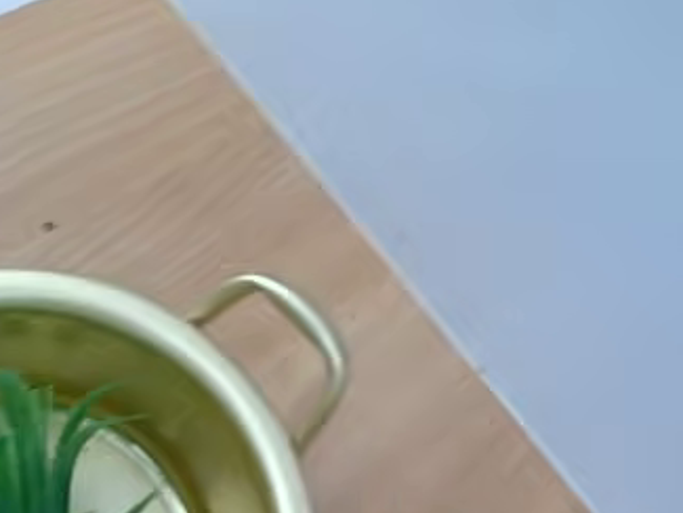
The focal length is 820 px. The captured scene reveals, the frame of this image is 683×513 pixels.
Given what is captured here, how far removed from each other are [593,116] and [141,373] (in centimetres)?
16.3

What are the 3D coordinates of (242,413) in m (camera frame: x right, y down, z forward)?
(-0.030, 0.047, 0.239)

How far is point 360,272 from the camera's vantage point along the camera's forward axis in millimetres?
369

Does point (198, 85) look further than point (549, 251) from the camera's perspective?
Yes

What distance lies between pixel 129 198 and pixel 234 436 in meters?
0.140

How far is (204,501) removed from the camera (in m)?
0.273

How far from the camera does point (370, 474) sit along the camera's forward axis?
32.5 centimetres

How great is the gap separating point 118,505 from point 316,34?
20.0 centimetres

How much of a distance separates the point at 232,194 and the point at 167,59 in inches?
2.93

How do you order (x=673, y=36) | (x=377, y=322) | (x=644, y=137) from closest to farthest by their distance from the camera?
(x=673, y=36)
(x=644, y=137)
(x=377, y=322)

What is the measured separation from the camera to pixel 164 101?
0.373 meters

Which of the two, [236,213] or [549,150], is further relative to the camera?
[236,213]

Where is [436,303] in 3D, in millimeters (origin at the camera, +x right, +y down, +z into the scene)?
(42, 22, 370)

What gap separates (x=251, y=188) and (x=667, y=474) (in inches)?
8.23

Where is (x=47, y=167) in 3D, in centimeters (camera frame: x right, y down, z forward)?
(-12.3, -3.7, 33.7)

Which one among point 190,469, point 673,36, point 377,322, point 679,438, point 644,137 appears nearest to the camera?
point 673,36

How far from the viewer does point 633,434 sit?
318 millimetres

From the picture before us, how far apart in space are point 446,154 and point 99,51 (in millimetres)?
168

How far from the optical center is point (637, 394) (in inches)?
12.05

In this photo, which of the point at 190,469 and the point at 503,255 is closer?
the point at 190,469

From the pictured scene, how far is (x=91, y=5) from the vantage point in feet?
1.254

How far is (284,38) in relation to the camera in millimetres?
354

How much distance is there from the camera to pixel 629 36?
0.242 metres
